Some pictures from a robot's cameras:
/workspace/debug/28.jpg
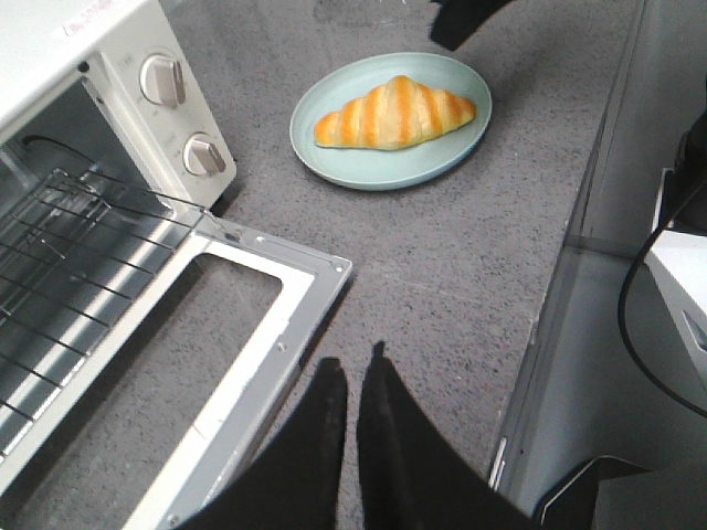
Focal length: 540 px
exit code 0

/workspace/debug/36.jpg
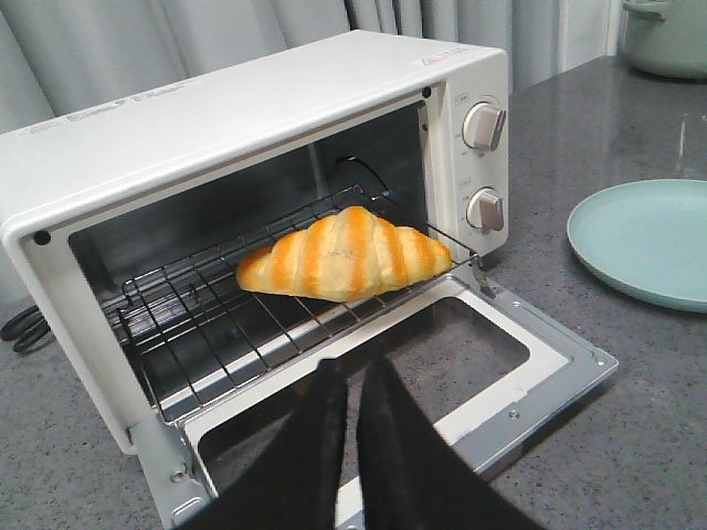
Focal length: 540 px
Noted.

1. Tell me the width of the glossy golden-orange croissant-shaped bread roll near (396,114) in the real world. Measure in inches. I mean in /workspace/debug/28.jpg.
2.6 inches
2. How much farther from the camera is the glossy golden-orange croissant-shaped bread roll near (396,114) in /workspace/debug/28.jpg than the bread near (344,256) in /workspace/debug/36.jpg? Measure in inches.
5.4 inches
